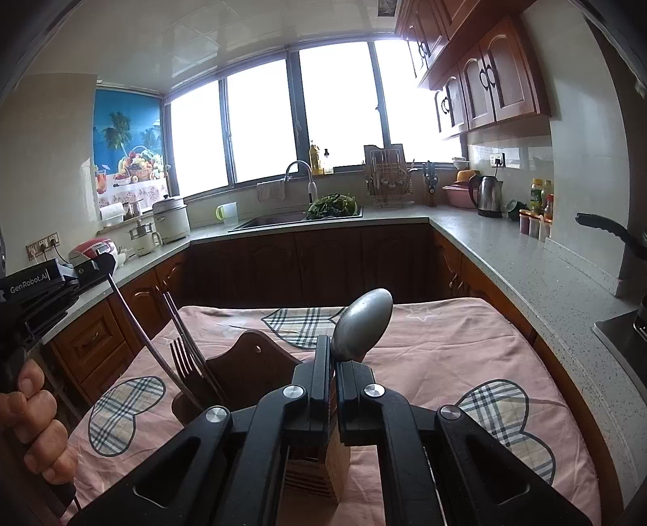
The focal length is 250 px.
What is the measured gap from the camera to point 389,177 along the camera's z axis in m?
1.47

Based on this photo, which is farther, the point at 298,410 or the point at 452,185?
the point at 452,185

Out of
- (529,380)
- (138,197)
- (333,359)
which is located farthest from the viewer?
(138,197)

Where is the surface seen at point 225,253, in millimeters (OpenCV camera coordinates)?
(-627, -146, 1412)

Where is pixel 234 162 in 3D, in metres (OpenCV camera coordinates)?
(-0.834, -1.017, 1.932)

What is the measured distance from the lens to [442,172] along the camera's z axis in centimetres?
148.7

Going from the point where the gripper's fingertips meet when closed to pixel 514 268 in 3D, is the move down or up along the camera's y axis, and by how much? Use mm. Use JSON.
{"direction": "up", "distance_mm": 62}

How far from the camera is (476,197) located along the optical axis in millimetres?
1169

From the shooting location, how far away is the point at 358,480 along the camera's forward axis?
0.21 meters

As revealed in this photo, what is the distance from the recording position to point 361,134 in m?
1.72

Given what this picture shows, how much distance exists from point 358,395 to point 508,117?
3.519 ft

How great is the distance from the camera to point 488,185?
107.1 cm

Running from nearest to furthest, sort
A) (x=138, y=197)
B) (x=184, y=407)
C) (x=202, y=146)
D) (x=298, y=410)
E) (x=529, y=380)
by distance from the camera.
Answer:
1. (x=298, y=410)
2. (x=184, y=407)
3. (x=529, y=380)
4. (x=138, y=197)
5. (x=202, y=146)

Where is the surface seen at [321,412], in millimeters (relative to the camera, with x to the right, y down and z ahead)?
(-2, 45, 74)

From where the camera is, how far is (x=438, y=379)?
330mm

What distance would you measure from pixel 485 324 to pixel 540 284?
0.20 meters

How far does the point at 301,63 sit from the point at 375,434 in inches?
92.94

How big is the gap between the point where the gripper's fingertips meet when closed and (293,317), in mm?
435

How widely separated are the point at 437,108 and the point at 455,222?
1008 mm

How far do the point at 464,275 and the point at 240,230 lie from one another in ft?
3.96

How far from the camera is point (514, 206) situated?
95.5cm

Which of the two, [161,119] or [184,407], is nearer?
[184,407]

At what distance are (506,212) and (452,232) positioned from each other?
58.5 cm

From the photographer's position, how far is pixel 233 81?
161.1 centimetres

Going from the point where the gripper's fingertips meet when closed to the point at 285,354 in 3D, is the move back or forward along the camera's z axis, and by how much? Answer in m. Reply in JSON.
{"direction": "forward", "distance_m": 0.061}

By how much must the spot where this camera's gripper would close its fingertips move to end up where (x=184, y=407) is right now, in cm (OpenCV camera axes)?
(-13.5, 8.4, 5.0)

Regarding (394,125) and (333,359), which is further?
(394,125)
